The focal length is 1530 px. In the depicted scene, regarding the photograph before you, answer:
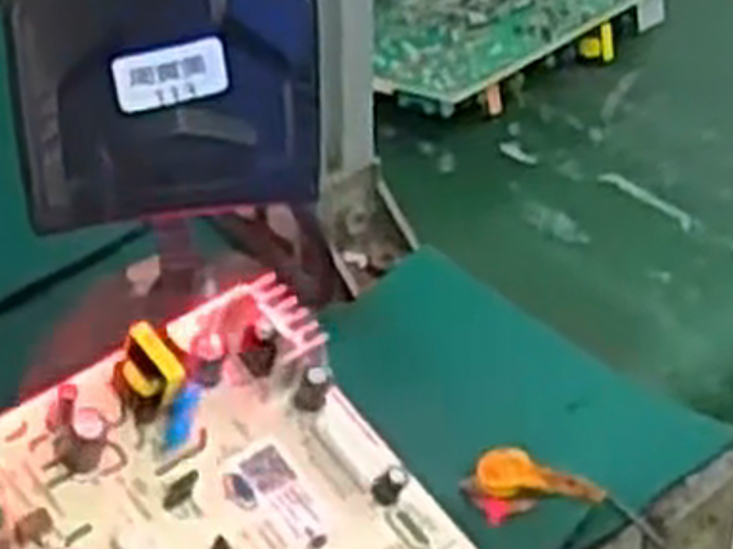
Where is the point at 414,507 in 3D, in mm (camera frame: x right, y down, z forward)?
(12, 60, 392)

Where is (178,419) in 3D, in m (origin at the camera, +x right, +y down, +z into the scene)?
(-0.047, 0.036, 0.381)

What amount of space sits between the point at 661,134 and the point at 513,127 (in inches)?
2.30

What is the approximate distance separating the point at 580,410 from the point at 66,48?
0.773 ft

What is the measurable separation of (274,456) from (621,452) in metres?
0.147

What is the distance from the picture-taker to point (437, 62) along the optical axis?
0.644m

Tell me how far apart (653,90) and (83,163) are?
0.360 metres

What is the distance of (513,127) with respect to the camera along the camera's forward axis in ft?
2.127

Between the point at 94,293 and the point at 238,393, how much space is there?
0.572 feet

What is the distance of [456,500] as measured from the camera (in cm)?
47.9

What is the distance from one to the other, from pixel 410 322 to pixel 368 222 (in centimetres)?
4.7

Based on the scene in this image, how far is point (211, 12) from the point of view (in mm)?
350

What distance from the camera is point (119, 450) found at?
38.1 cm

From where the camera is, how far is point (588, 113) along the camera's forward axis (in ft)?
2.139

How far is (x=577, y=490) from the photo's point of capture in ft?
1.533

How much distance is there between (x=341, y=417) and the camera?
40.3cm

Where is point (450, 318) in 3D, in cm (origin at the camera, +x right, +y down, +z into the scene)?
(3.0, 1.6, 55.2)

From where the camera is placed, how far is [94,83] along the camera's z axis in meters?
0.350
